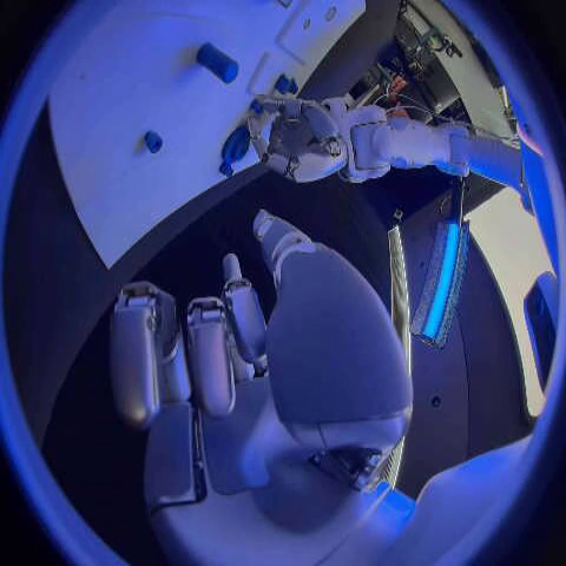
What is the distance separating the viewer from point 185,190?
0.214 m

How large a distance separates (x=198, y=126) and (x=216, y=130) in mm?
37

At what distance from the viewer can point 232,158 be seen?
0.791 ft

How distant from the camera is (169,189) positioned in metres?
0.176

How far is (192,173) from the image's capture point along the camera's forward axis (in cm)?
20.0

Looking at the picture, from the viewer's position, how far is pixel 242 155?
248 millimetres

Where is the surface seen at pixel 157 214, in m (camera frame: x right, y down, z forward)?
(-0.179, -0.081, 0.185)

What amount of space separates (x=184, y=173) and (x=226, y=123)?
0.085 meters

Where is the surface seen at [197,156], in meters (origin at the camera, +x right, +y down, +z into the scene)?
(-0.116, -0.144, 0.181)

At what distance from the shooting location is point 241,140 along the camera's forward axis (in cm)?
22.3

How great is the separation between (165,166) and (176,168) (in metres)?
0.020

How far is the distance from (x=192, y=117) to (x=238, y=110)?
81 millimetres

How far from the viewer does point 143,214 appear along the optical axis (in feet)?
0.516

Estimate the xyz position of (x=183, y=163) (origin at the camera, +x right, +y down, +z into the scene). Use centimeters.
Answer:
(-12.7, -12.8, 16.7)

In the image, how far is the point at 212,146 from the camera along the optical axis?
0.635 ft

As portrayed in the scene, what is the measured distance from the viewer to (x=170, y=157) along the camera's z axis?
0.140 meters
